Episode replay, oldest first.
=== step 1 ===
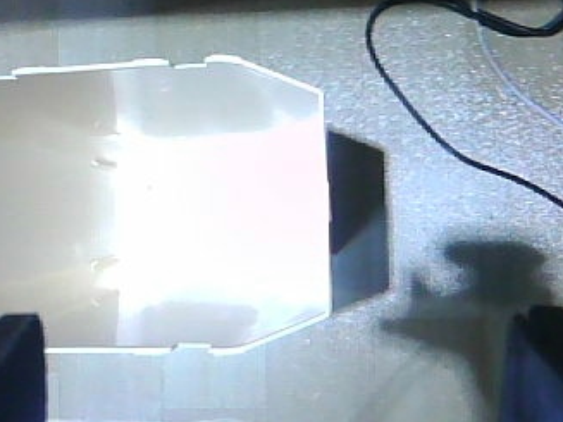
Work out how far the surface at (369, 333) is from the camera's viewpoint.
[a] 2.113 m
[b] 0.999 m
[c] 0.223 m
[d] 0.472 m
[b] 0.999 m
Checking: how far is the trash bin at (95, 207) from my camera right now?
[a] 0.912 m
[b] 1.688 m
[a] 0.912 m
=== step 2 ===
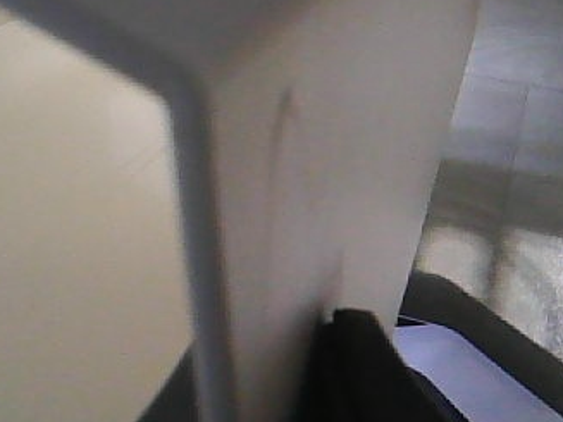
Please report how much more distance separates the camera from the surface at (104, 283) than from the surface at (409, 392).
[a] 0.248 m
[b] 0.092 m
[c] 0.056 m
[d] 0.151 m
[a] 0.248 m
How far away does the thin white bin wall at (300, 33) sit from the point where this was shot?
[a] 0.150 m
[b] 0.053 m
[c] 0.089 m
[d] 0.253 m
[c] 0.089 m
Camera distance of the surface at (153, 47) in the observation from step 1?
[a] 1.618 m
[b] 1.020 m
[b] 1.020 m
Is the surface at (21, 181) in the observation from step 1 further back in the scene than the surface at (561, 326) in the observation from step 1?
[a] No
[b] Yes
[b] Yes
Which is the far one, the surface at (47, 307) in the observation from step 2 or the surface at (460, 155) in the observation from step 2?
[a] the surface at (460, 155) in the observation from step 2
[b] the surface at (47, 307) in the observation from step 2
[a] the surface at (460, 155) in the observation from step 2
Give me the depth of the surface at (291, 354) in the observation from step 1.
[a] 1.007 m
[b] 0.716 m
[a] 1.007 m
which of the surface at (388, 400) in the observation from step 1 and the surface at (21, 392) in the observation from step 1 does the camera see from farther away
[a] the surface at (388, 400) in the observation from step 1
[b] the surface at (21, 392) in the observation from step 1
[a] the surface at (388, 400) in the observation from step 1
